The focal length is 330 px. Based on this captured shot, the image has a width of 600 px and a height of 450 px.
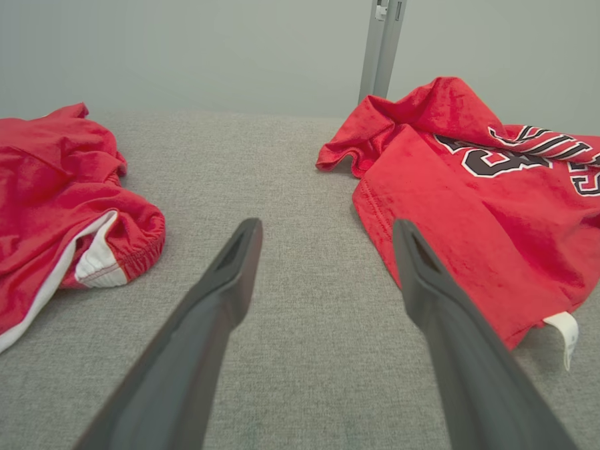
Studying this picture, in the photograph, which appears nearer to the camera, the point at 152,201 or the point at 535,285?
the point at 535,285

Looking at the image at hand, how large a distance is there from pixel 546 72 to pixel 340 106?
1.644 ft

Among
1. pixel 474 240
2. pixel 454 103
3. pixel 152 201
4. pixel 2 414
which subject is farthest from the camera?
pixel 454 103

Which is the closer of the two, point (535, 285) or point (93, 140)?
point (535, 285)

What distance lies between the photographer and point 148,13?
2.052 ft

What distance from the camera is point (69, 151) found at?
0.27 meters

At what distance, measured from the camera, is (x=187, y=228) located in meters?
0.25

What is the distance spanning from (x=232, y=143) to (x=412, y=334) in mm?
267

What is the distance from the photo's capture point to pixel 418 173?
10.50 inches

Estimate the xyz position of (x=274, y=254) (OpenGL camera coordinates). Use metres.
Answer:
(-0.018, -0.021, -0.236)

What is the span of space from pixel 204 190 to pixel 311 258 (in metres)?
0.12

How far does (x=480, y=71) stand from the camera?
72.1 cm

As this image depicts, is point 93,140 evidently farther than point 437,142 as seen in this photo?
No

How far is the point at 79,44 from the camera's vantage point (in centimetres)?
65.6

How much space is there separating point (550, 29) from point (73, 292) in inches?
37.86

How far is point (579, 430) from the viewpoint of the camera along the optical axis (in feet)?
0.54

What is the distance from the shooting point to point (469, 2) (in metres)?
0.63

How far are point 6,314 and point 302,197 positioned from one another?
0.677ft

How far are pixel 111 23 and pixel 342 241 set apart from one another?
0.69 metres

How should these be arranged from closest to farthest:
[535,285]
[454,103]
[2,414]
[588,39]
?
[2,414], [535,285], [454,103], [588,39]

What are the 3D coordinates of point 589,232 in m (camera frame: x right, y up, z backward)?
(0.223, -0.006, -0.235)

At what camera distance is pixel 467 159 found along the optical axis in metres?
0.30

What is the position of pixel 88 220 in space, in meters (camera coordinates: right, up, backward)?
(-0.127, 0.003, -0.201)
